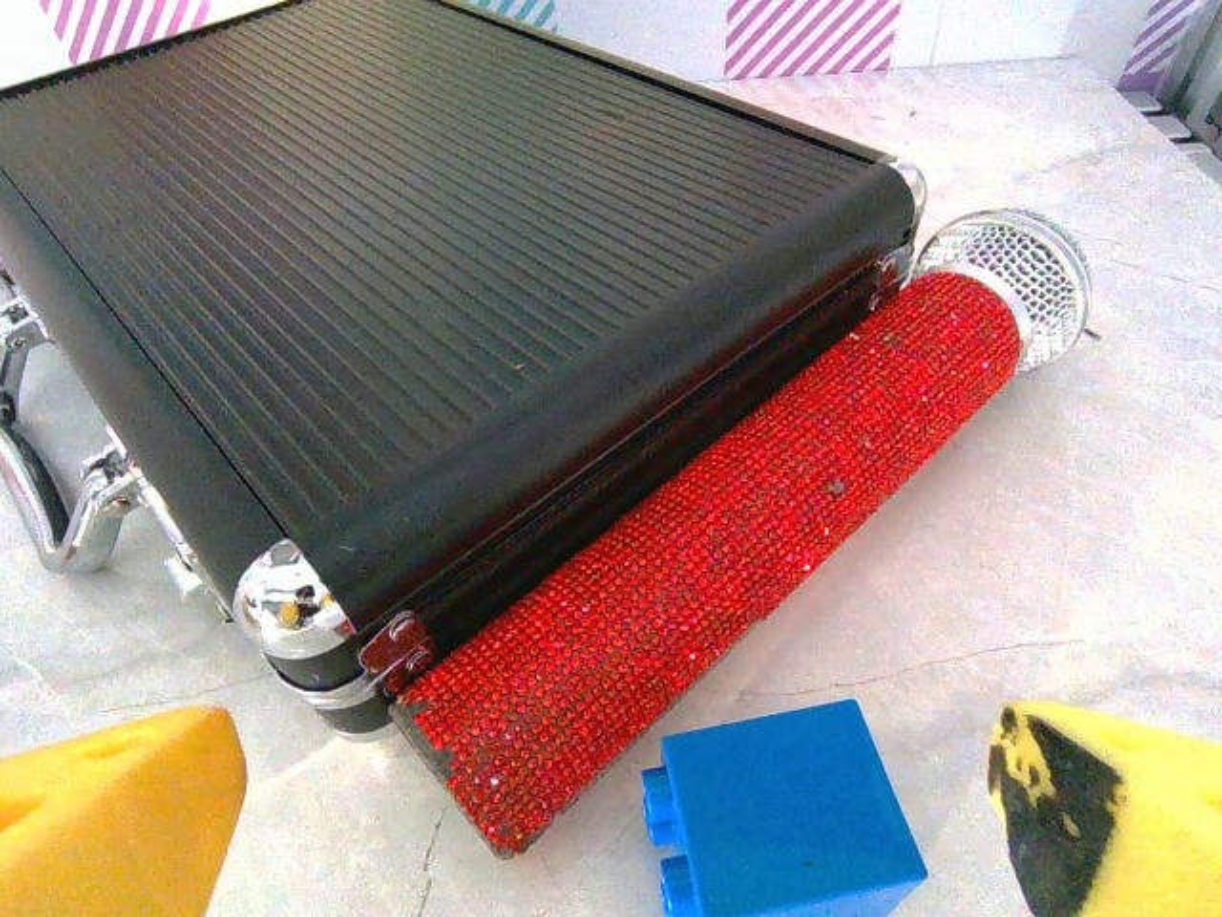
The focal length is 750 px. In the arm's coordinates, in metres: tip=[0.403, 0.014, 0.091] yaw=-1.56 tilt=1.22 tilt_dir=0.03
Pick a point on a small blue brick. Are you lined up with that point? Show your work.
Small blue brick: pixel (778, 812)
Where the gripper would land, going straight down: (631, 904)
Gap right in the picture: about 0.027 m
Gap up in the picture: about 0.007 m
Picture right, in the arm's axes = (cos(yaw), sin(yaw)) = (cos(-1.56), sin(-1.56)) = (0.011, -1.000)
Picture up, in the arm's axes = (-sin(yaw), cos(yaw)) = (1.000, 0.011)
Move = gap right * picture right + gap up * picture up = 0.027 * (0.011, -1.000) + 0.007 * (1.000, 0.011) = (0.007, -0.027) m
New position = tip + move = (0.403, 0.014) + (0.007, -0.027) = (0.410, -0.013) m
Distance to move = sqrt(0.007^2 + (-0.027)^2) = 0.028 m
Lined up (within 0.02 m)? 0.028 >= 0.02, so no
